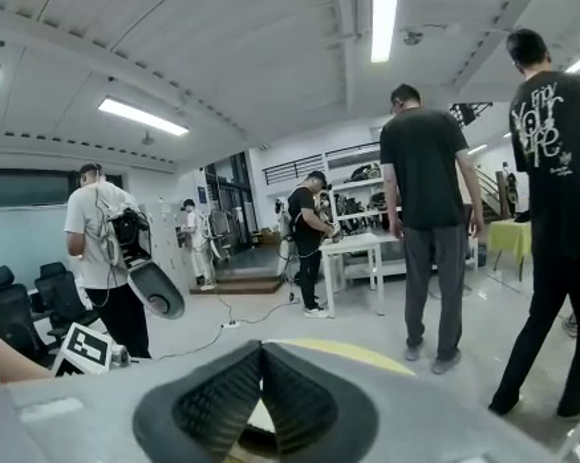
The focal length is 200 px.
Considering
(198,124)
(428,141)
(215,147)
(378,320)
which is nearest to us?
(428,141)

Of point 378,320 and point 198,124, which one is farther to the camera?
point 198,124

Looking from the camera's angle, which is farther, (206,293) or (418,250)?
(206,293)

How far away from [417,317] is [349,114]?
3.466m

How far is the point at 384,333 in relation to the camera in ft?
5.345

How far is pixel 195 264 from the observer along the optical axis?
3.652 meters

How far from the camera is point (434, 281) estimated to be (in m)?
2.466

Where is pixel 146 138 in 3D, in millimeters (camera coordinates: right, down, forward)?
(-1874, -1294, 2163)

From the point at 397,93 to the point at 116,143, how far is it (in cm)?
388.2

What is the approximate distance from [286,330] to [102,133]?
147.10 inches

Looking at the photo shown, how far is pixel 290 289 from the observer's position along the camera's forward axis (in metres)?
3.178

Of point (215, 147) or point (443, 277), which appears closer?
point (443, 277)

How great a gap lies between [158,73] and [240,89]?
1.096 m

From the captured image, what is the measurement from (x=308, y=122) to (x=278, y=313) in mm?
3215

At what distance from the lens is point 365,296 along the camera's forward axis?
8.101 ft

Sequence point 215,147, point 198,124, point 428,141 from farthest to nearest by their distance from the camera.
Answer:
point 215,147 → point 198,124 → point 428,141

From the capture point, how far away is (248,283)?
11.418ft

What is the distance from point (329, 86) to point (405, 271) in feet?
9.443

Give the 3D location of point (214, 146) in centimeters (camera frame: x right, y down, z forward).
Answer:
(-151.8, -178.7, 381.2)

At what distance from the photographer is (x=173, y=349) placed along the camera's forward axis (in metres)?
1.655

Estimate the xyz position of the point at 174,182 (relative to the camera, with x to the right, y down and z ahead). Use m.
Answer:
(-2.646, -1.184, 4.139)

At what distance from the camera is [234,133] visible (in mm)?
3252

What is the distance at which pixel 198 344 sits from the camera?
1763 millimetres
